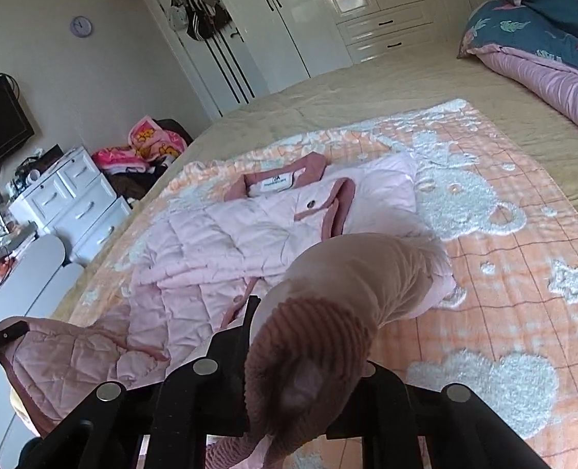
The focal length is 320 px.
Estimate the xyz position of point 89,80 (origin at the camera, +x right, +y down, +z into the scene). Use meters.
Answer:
(-1.615, -1.248, 1.956)

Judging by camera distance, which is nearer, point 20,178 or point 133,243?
point 133,243

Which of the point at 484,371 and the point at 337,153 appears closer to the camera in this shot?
the point at 484,371

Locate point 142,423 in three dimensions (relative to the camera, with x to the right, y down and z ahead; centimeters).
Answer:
(-3.7, 4.8, 6.3)

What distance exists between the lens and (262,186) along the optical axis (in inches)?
26.66

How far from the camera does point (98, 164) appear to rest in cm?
172.7

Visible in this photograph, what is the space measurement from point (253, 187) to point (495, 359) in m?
0.581

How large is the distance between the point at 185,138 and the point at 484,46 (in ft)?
7.456

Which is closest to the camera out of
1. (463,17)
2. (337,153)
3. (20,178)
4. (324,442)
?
(324,442)

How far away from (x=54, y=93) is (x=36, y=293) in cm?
150.4

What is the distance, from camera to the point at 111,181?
1.735 metres

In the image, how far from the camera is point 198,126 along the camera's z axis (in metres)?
3.302

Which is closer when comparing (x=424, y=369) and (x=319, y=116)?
(x=424, y=369)

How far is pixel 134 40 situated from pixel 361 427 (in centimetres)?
347.6

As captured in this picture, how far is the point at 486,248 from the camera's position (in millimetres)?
329

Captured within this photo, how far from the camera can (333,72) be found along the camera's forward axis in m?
1.609

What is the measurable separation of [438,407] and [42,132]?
237.4 cm

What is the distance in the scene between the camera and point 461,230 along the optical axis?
0.371 m

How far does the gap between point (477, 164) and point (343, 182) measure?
250 millimetres

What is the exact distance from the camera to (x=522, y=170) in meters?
0.396

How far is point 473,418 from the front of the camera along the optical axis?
0.180 feet

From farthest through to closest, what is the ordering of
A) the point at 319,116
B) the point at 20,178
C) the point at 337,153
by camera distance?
the point at 20,178 → the point at 319,116 → the point at 337,153

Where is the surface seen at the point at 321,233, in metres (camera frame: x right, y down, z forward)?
(0.040, -0.001, 0.387)
